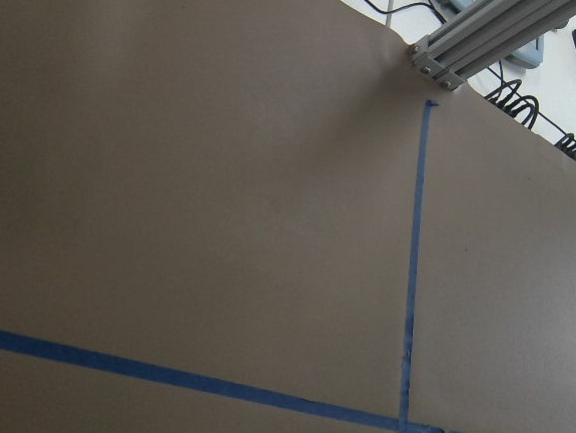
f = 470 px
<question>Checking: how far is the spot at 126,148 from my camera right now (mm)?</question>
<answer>About 337 mm</answer>
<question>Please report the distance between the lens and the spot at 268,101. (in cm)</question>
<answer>About 41.3 cm</answer>
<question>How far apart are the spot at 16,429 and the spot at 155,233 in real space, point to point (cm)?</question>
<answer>About 14.1 cm</answer>
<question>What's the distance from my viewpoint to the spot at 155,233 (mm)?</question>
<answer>About 332 mm</answer>
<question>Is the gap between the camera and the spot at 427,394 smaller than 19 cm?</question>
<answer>No</answer>
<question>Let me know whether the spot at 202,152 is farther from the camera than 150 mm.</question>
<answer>Yes</answer>
